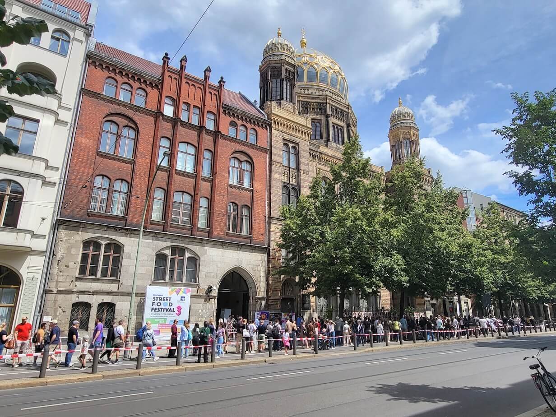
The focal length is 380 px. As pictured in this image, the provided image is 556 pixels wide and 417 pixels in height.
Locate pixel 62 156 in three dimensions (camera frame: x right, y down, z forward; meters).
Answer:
(-12.04, -2.93, 22.06)

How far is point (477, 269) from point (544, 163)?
17304mm

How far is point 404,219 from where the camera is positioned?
2779cm

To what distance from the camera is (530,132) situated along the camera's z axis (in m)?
13.8

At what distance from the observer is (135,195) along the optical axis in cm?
2405

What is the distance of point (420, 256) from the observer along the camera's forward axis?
87.7 feet

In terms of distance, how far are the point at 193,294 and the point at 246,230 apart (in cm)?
626

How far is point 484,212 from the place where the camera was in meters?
41.5

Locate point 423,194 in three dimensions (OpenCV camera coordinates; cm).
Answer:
(1167, -113, 3009)

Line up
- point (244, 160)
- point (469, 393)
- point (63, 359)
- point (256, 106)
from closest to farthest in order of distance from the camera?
1. point (469, 393)
2. point (63, 359)
3. point (244, 160)
4. point (256, 106)

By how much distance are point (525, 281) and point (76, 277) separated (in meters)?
39.6

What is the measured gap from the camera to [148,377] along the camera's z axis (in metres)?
12.8

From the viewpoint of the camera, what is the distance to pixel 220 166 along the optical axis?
27.9 m

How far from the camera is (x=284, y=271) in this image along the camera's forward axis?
26049 millimetres

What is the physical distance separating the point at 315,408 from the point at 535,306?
232 ft

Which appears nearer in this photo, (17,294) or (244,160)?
(17,294)

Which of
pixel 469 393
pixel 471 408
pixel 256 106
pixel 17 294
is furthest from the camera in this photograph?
pixel 256 106

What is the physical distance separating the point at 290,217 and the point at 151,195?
918 cm

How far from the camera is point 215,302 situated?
982 inches

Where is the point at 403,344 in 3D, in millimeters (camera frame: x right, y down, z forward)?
(7816, 8419, 23444)

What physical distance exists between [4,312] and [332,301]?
2234 centimetres

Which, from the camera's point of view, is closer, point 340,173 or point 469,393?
point 469,393

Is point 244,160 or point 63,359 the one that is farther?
point 244,160
